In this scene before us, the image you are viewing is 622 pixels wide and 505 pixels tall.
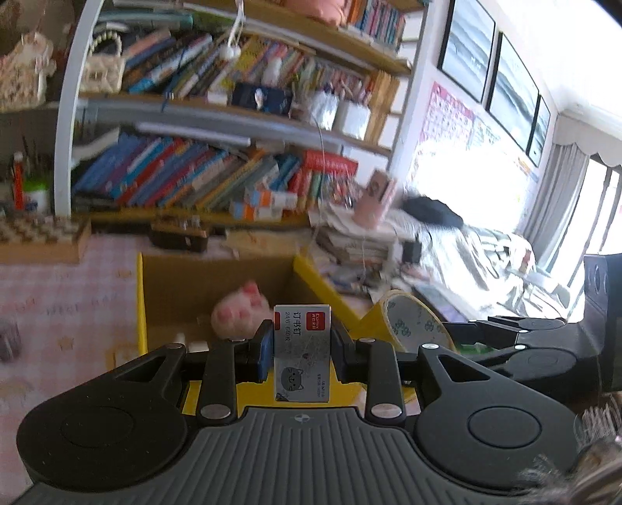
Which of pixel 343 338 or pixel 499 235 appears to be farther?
pixel 499 235

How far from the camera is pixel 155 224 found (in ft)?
1.865

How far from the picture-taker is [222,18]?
1.518ft

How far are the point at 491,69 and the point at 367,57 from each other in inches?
50.99

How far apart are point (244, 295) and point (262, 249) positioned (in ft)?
1.034

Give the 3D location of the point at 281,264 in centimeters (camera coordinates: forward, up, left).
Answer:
(43.8, -0.9, 2.8)

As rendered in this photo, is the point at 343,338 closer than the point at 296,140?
Yes

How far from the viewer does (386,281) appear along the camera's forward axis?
684 mm

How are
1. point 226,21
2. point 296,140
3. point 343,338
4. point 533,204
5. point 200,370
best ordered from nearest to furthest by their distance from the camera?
point 200,370, point 343,338, point 226,21, point 296,140, point 533,204

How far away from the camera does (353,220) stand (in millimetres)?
810

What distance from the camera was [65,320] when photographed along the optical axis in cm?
31.7

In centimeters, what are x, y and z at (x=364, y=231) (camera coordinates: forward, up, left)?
(76.3, 7.3, -16.9)

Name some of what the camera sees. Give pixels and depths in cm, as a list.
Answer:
- pink checked tablecloth (58, 307): 33.2 cm
- small white staple box (303, 352): 12.9 cm
- tape roll (411, 323): 23.5 cm
- yellow cardboard box (140, 303): 24.8 cm
- bookshelf (194, 183): 71.8 cm
- pink plush toy (237, 313): 36.5 cm

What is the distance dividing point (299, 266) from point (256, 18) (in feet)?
2.151

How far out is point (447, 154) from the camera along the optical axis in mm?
1436

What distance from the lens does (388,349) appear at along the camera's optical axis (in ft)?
0.300

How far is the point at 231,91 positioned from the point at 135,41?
0.289 meters

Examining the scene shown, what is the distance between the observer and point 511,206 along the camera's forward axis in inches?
86.19
